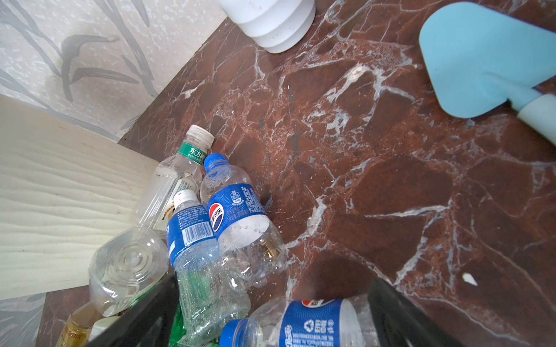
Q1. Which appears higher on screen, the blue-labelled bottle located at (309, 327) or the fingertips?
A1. the fingertips

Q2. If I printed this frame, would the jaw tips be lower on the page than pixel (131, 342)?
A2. no

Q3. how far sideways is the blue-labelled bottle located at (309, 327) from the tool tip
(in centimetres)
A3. 2.6 centimetres to the right

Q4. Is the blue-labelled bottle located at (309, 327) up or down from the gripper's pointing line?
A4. down

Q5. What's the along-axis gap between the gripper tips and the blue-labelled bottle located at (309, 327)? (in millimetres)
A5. 9 millimetres

